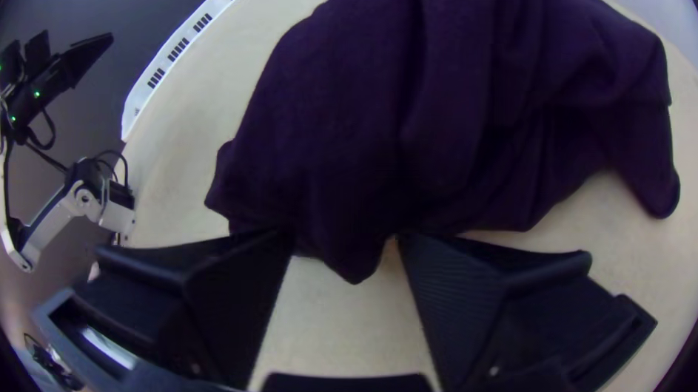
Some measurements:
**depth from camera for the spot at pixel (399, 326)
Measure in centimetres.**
Estimated at 13.6 centimetres.

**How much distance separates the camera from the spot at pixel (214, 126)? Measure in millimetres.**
Its depth is about 267 millimetres.

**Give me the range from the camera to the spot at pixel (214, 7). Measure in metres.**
About 0.651 metres.

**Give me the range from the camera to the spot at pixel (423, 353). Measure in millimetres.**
125 millimetres, roughly.

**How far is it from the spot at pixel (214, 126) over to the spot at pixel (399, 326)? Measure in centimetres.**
It's about 28.2 centimetres.

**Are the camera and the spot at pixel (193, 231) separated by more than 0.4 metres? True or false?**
false

